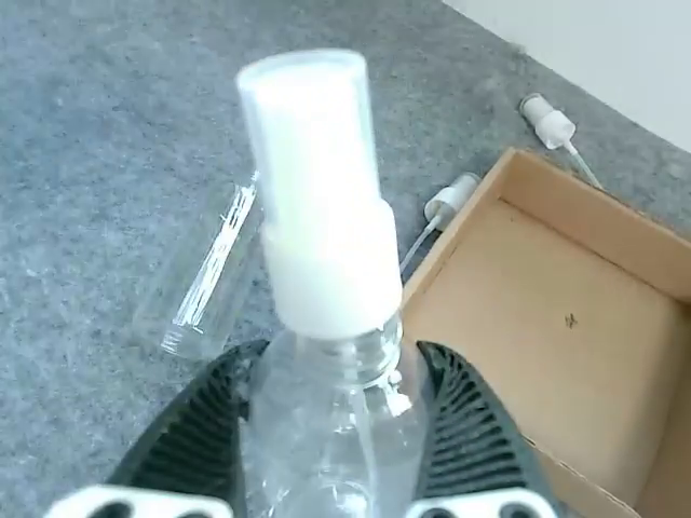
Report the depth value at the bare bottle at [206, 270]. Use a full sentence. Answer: The camera is separated from the bare bottle at [206, 270] by 0.277m.
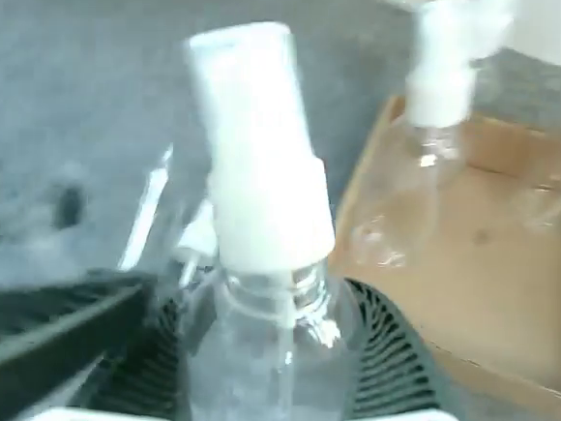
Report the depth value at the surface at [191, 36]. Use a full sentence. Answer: The camera is separated from the surface at [191, 36] by 0.386m.
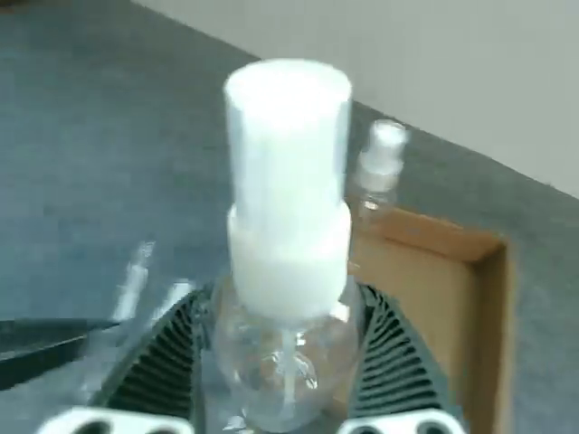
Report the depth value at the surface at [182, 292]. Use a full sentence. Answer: The camera is separated from the surface at [182, 292] by 0.322m.
